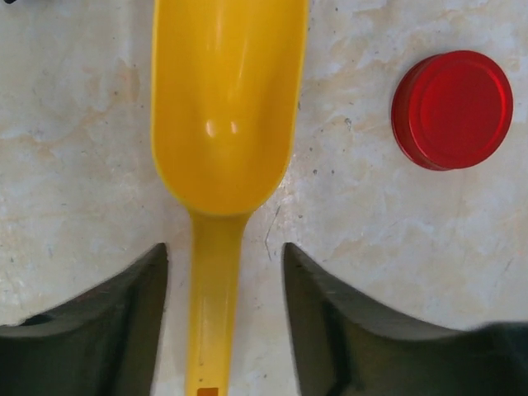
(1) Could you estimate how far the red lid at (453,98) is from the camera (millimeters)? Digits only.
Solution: 187
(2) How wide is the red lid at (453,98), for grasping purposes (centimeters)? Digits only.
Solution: 6.3
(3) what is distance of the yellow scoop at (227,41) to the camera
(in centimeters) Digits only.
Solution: 14.3
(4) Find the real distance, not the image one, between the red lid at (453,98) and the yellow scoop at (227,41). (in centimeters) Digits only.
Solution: 12.6
